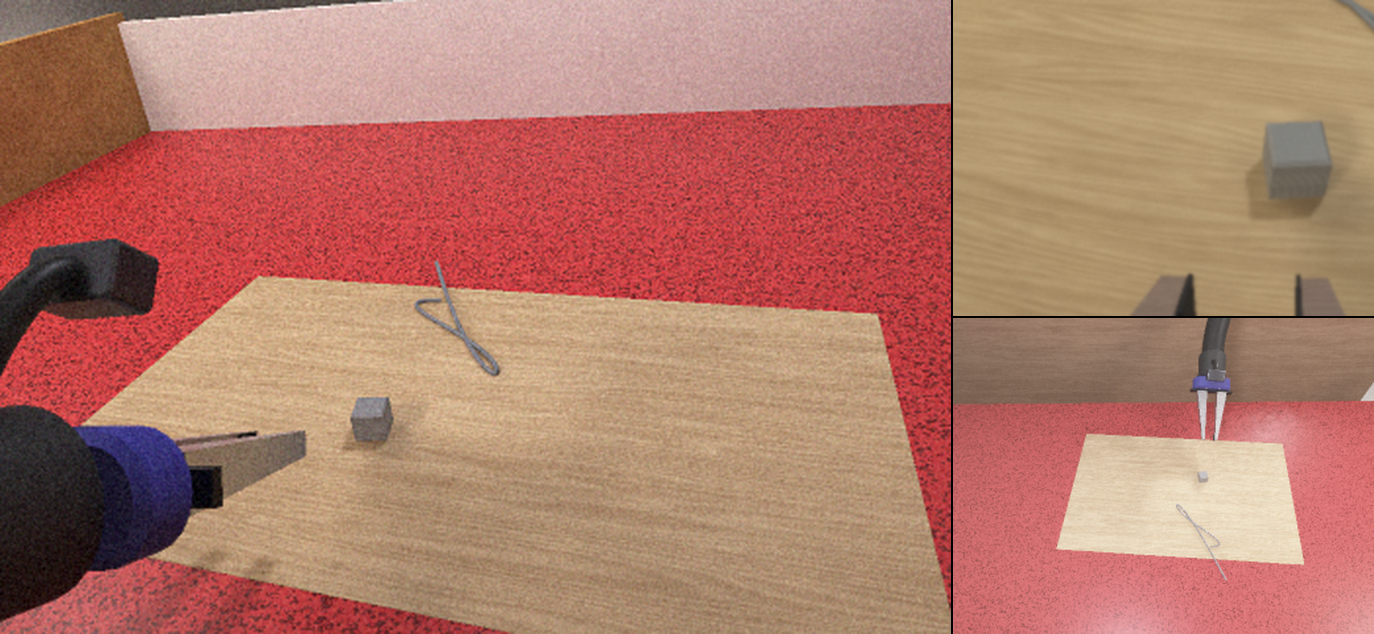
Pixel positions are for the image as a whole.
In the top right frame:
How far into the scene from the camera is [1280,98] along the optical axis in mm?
259

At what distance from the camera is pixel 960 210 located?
0.228 metres

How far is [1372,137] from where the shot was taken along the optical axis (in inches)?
9.51

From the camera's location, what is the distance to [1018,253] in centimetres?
21.5

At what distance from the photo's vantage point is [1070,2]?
31.2cm

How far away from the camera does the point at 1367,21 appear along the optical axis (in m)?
0.289

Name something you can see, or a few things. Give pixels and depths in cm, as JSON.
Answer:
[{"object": "cube", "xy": [1295, 160], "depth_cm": 20.8}]
